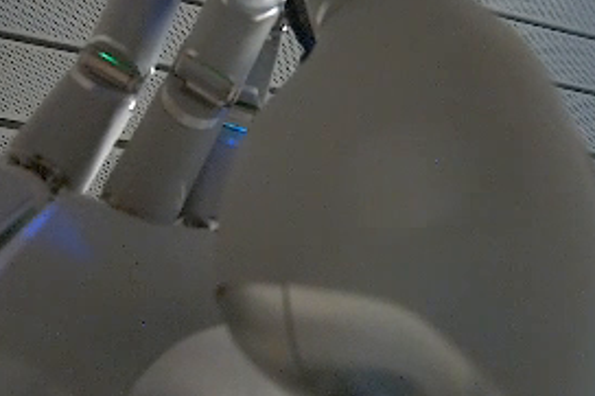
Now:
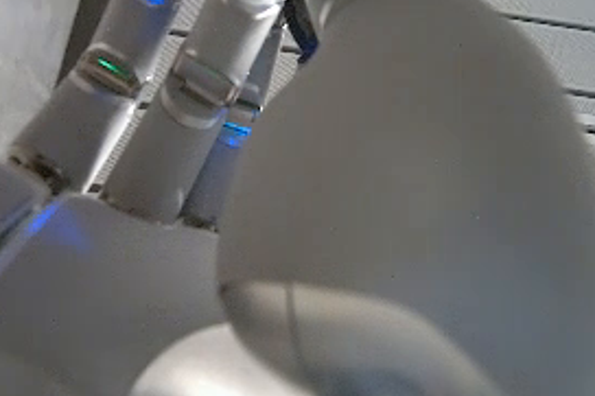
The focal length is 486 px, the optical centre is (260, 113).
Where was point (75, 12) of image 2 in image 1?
out of view
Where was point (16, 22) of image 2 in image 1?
out of view
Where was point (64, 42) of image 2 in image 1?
out of view
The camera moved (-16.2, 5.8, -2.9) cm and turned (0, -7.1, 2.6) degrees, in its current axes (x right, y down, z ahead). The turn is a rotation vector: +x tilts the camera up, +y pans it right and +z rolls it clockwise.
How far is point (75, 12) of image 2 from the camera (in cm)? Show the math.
Same point in image 1: out of view, so can't triangulate
Estimated depth ~ 122.2 cm
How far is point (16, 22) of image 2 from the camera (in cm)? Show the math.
Same point in image 1: out of view, so can't triangulate
Estimated depth ~ 93.6 cm
